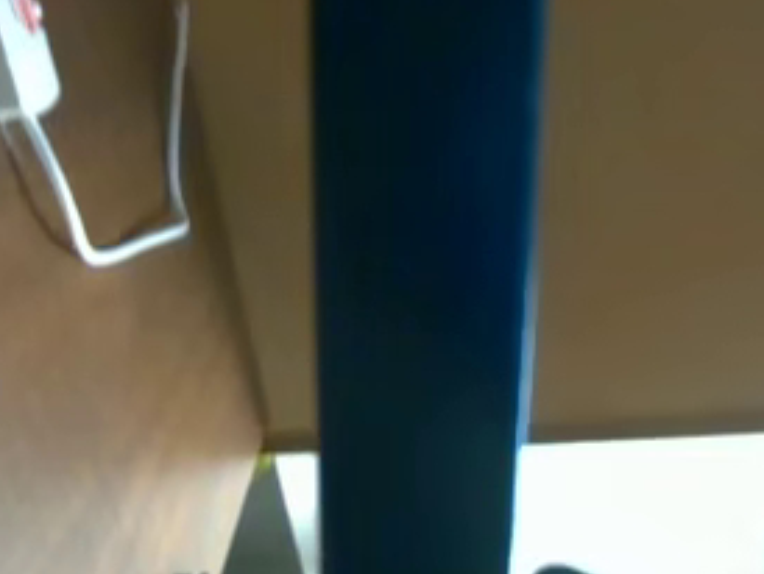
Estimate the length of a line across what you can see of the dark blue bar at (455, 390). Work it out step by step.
Actual span ≈ 1.3 cm
Endpoints: (322, 390), (528, 390)
Apparent span = 528 - 322 = 206 px
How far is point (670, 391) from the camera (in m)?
0.916
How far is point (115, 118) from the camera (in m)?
0.625
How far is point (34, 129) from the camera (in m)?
0.471
